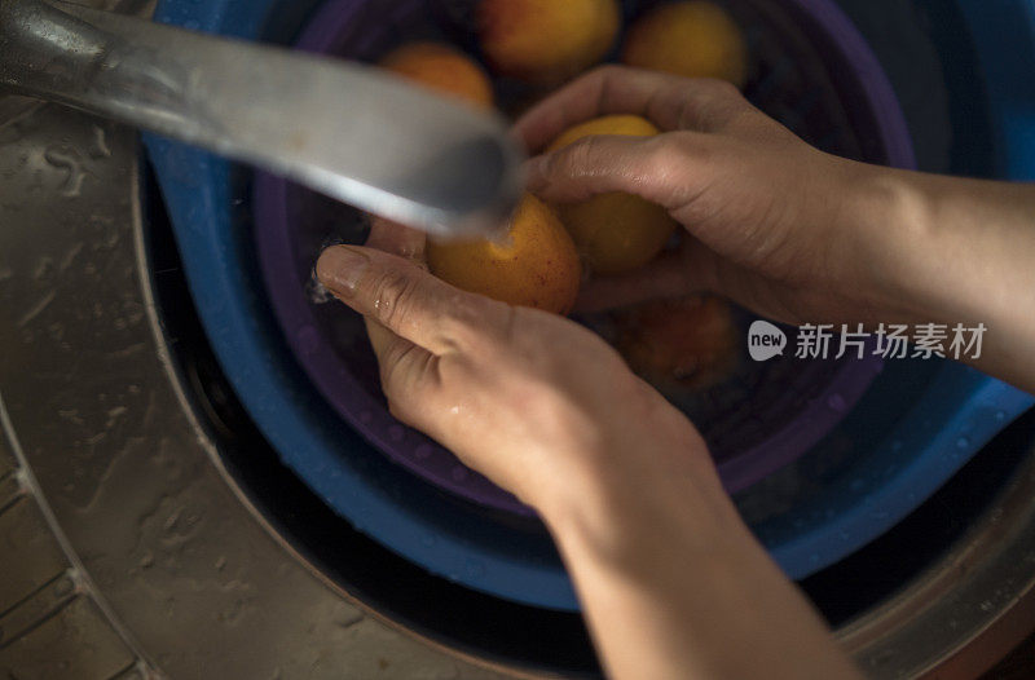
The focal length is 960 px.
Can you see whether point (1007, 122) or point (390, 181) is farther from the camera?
point (1007, 122)

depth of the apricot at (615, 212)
31 cm

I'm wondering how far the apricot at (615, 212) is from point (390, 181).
16 cm

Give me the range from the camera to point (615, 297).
36 cm

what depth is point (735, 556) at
21 cm

